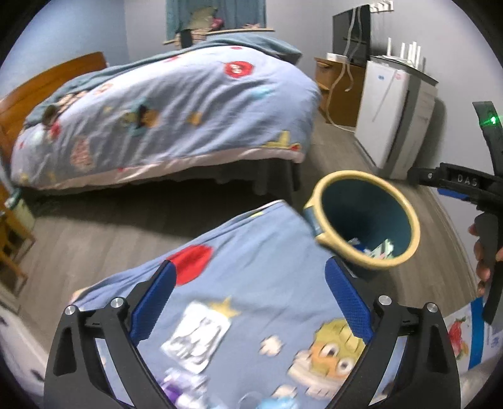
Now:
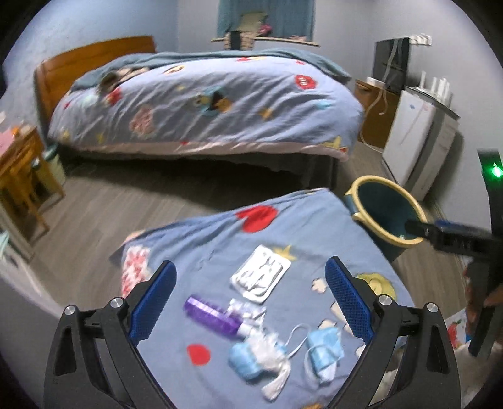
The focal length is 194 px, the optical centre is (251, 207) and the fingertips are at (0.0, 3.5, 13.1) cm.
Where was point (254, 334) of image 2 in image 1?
[194, 406]
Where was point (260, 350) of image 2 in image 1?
out of view
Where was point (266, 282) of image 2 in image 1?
[203, 348]
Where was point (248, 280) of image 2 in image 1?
[181, 347]
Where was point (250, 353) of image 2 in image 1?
out of view
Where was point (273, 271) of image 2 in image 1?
[210, 335]
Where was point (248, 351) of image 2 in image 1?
out of view
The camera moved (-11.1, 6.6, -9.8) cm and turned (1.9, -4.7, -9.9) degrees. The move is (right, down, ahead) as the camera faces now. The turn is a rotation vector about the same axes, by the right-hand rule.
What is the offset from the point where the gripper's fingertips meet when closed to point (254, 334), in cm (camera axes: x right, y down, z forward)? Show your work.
Same point in image 1: (194, 406)
Lens distortion: too large to triangulate
Depth: about 23.3 cm
Right of the camera: about 0.4 cm
Down from the camera: about 17.9 cm
Offset = (right, down, depth) - fingertips = (0.4, 17.9, 23.3) - (0.0, 3.5, 13.1) = (0.4, 14.4, 10.2) cm
Between the fingers? no
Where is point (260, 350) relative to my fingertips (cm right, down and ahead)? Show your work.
Same point in image 1: out of view, so can't triangulate
Depth: about 19.7 cm
Right of the camera: about 1.2 cm
Down from the camera: about 18.0 cm
Offset = (right, down, depth) - fingertips = (1.2, 18.0, 19.7) - (0.0, 3.5, 13.1) = (1.2, 14.5, 6.6) cm
Between the fingers? no
